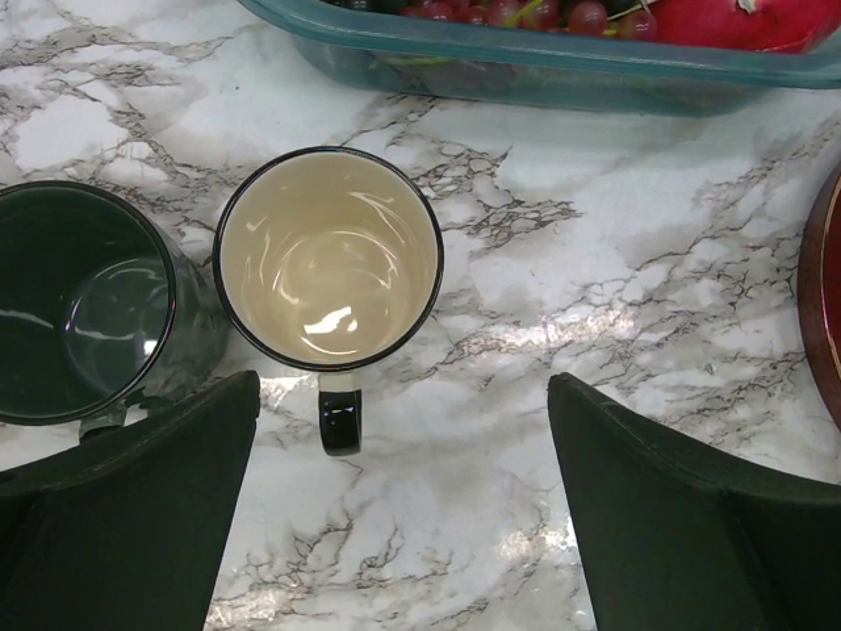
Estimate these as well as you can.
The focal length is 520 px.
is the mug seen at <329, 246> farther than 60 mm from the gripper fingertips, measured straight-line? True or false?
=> True
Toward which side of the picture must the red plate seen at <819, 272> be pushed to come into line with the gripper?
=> Left
